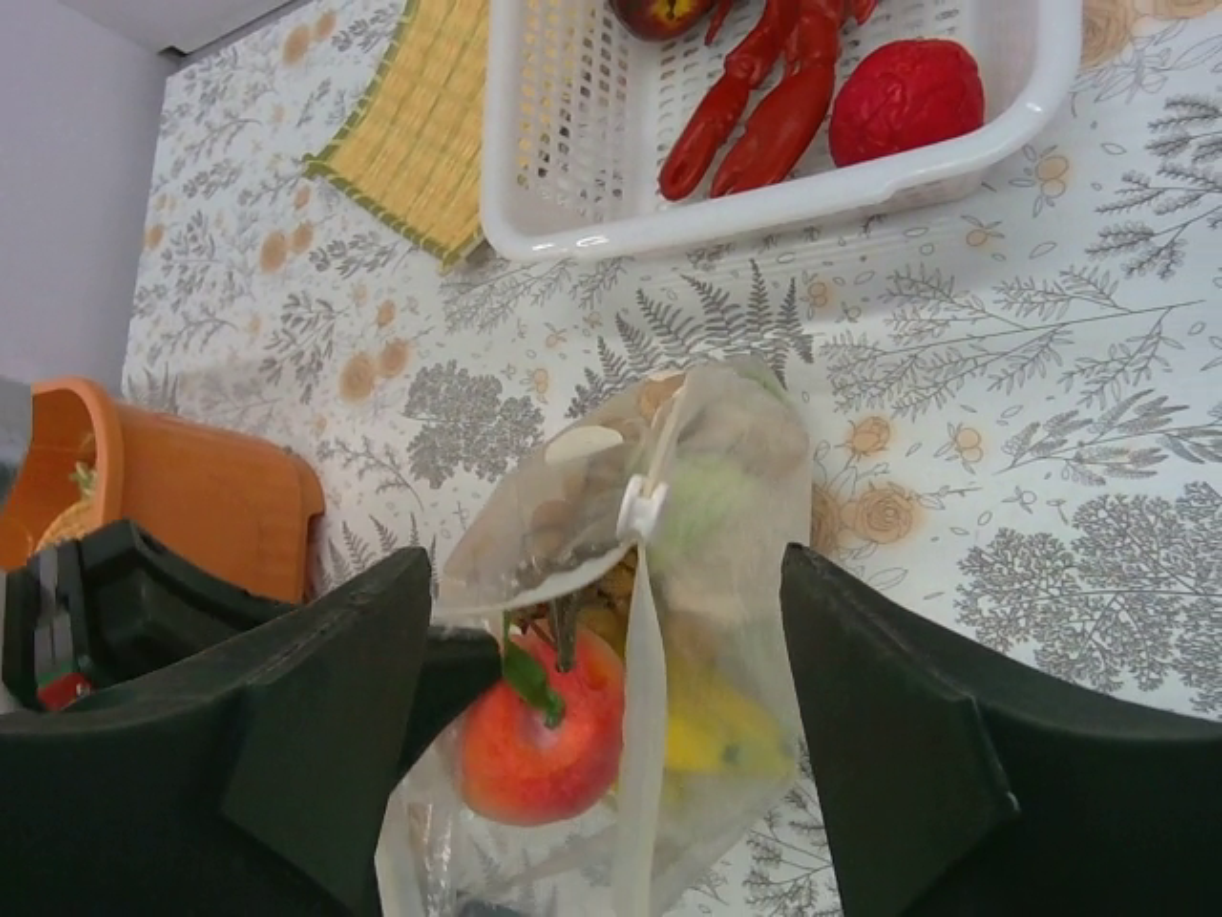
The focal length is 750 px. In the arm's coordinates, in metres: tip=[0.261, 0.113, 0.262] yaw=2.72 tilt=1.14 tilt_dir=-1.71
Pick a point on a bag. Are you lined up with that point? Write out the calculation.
Bag: at (642, 530)
Where the gripper would land if lowered vertically: (886, 591)
Error right in the image ≈ -0.034 m
Error up in the image ≈ 0.014 m
Image right, in the arm's axes = (cos(yaw), sin(yaw)) = (cos(2.72), sin(2.72)) = (-0.912, 0.409)
Image up, in the arm's axes = (-sin(yaw), cos(yaw)) = (-0.409, -0.912)
Move = error right * image right + error up * image up = -0.034 * (-0.912, 0.409) + 0.014 * (-0.409, -0.912) = (0.025, -0.027) m
New position = tip + move = (0.261, 0.113) + (0.025, -0.027) = (0.286, 0.086) m
Length of the move = sqrt(0.025^2 + (-0.027)^2) = 0.037 m
Lined up (within 0.02 m)? 0.037 >= 0.02, so no
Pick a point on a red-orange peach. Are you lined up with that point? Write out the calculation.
Red-orange peach: at (527, 772)
Where the gripper would land if lowered vertically: (886, 591)
Error right in the image ≈ -0.085 m
Error up in the image ≈ -0.064 m
Image right, in the arm's axes = (cos(yaw), sin(yaw)) = (cos(2.72), sin(2.72)) = (-0.912, 0.409)
Image up, in the arm's axes = (-sin(yaw), cos(yaw)) = (-0.409, -0.912)
Move = error right * image right + error up * image up = -0.085 * (-0.912, 0.409) + (-0.064) * (-0.409, -0.912) = (0.104, 0.024) m
New position = tip + move = (0.261, 0.113) + (0.104, 0.024) = (0.365, 0.137) m
Length of the move = sqrt(0.104^2 + 0.024^2) = 0.107 m
Lined up (within 0.02 m)? 0.107 >= 0.02, so no
